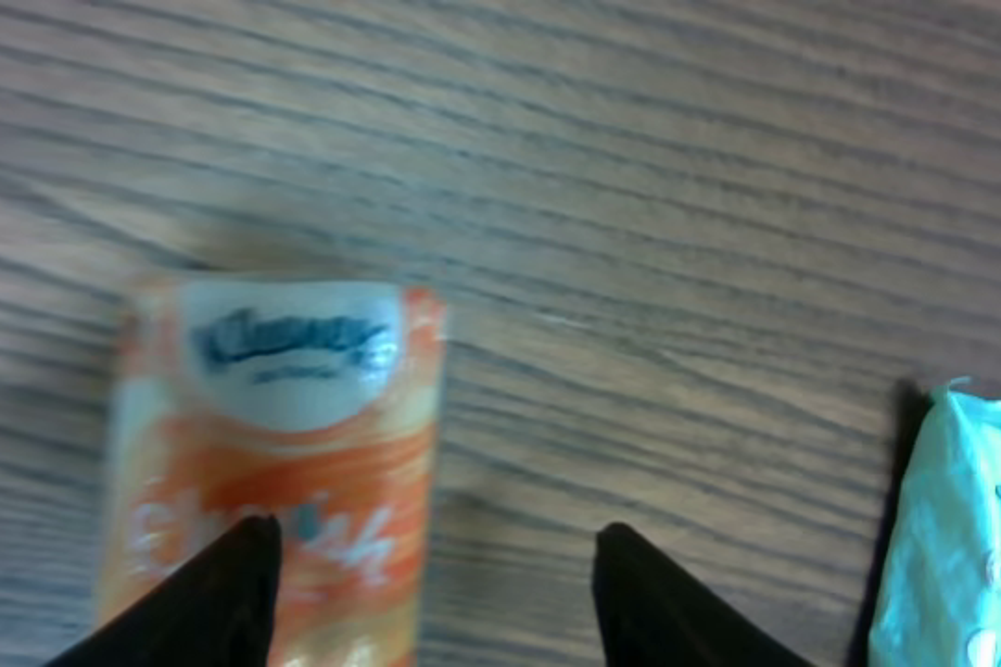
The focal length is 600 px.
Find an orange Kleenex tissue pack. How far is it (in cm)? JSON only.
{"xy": [275, 399], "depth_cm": 9.7}
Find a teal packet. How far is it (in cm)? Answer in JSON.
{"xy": [959, 590], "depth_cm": 14.1}
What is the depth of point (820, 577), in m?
0.15
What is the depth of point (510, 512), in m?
0.14
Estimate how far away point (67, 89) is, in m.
0.11
